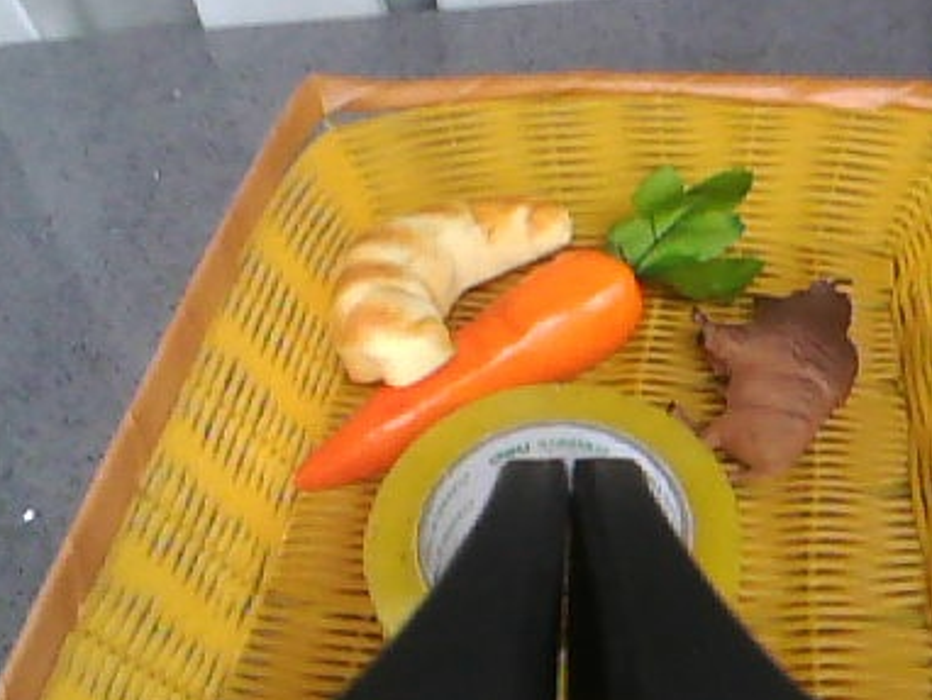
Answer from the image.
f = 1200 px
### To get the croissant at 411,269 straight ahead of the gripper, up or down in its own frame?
Down

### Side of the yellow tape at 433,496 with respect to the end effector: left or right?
Left

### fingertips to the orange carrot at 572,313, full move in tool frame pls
Left 0.4 centimeters, down 10.2 centimeters, forward 30.3 centimeters

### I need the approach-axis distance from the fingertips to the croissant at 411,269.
30.7 centimeters

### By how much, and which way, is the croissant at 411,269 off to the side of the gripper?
Left 6.2 centimeters

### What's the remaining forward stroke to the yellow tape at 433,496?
22.1 centimeters

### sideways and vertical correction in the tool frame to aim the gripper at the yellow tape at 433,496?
Left 4.6 centimeters, down 12.8 centimeters

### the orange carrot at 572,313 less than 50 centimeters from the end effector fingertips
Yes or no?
Yes

